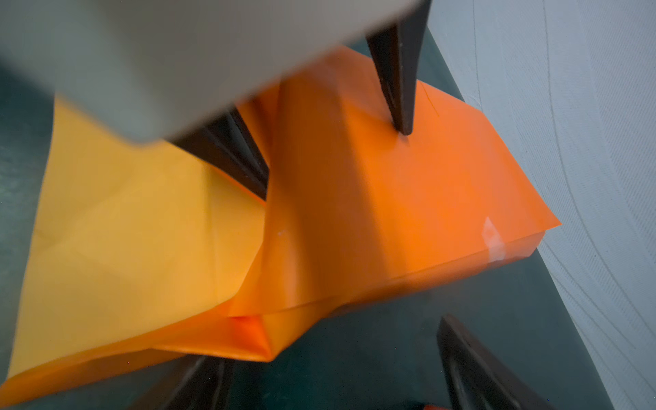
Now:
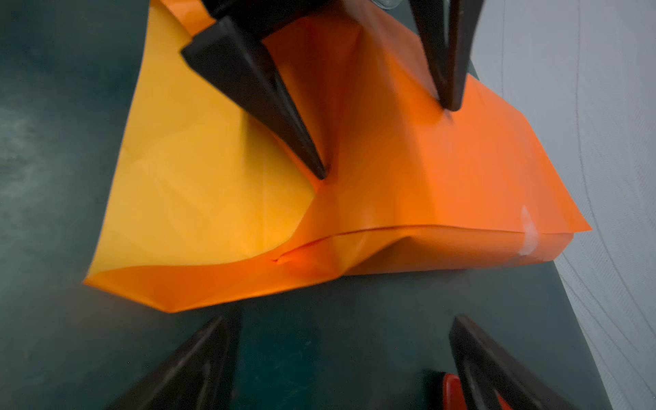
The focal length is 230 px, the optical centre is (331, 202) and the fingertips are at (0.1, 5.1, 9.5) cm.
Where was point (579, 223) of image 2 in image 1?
[550, 220]
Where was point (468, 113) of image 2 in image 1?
[424, 130]
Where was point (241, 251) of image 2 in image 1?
[186, 311]
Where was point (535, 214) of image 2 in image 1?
[500, 223]
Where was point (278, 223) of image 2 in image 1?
[232, 277]
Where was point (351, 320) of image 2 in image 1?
[320, 360]
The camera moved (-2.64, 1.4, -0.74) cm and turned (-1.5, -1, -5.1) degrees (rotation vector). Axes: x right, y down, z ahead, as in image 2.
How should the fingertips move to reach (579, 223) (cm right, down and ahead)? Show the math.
In image 1: (550, 220)
Lens distortion: small
Without the rotation = (550, 220) rotated by (1.5, 1, 5.1) degrees = (555, 234)
Parallax in x = 555 − 579 = -24 px
Pixels from centre = 555 − 331 = 224 px
Depth = (focal length × move right − pixels from centre × move ahead) ÷ parallax = (230 × (-2.64) − 224 × (-0.74)) ÷ (-24) = (-607.2 − (-165.76)) ÷ (-24) = -441.44 ÷ (-24) = 18.4 cm
Right of the camera = (x − centre x) × depth ÷ focal length = (579 − 331) × 18.4 ÷ 230 = 19.8 cm
Down from the camera = (y − centre y) × depth ÷ focal length = (223 − 202) × 18.4 ÷ 230 = 1.7 cm
From the fingertips = (right, down, depth) − fingertips = (19.8, 1.7, 18.4) − (0.1, 5.1, 9.5) = (19.7, -3.4, 8.9) cm
Would the fingertips close on that exact spot? no
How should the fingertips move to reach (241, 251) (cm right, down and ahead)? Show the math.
In image 1: (186, 311)
Lens distortion: small
Without the rotation = (186, 311) rotated by (1.5, 1, 5.1) degrees = (185, 290)
Parallax in x = 185 − 241 = -56 px
Pixels from centre = 185 − 331 = -146 px
Depth = (focal length × move right − pixels from centre × move ahead) ÷ parallax = (230 × (-2.64) − (-146) × (-0.74)) ÷ (-56) = (-607.2 − 108.04) ÷ (-56) = -715.24 ÷ (-56) = 12.8 cm
Right of the camera = (x − centre x) × depth ÷ focal length = (241 − 331) × 12.8 ÷ 230 = -5.0 cm
Down from the camera = (y − centre y) × depth ÷ focal length = (251 − 202) × 12.8 ÷ 230 = 2.7 cm
From the fingertips = (right, down, depth) − fingertips = (-5.0, 2.7, 12.8) − (0.1, 5.1, 9.5) = (-5.1, -2.4, 3.3) cm
Would the fingertips close on that exact spot? no
